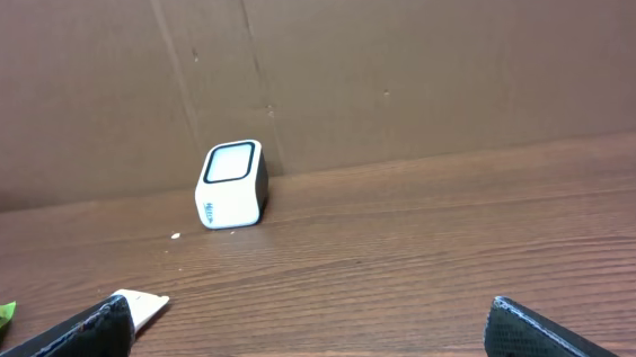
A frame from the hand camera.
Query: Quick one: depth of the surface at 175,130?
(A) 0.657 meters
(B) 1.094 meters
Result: A
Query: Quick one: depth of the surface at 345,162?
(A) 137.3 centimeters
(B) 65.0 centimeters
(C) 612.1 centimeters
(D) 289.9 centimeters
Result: B
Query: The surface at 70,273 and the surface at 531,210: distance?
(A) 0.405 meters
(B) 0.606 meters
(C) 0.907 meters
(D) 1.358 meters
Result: B
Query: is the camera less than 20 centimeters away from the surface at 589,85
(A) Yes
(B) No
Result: B
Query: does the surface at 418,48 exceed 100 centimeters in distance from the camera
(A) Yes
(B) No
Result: B
